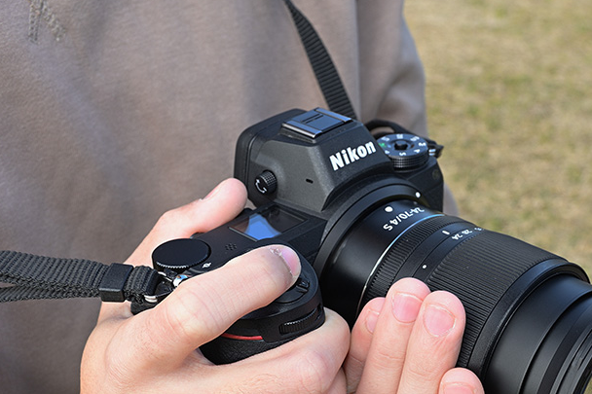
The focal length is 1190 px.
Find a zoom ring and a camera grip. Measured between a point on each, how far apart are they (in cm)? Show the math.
Zoom ring: at (483, 278), depth ≈ 40.8 cm
Camera grip: at (272, 322), depth ≈ 36.5 cm
Gap across the image ≈ 6.9 cm
Depth gap = 40.8 − 36.5 = 4.3 cm
Straight-line distance = √(gap across the image² + depth gap²) = √(6.9² + 4.3²) = 8.1 cm
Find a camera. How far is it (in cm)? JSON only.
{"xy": [504, 287], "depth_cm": 40.4}
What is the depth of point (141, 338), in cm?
33.7
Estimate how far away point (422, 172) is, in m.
0.465
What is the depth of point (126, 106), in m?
0.424
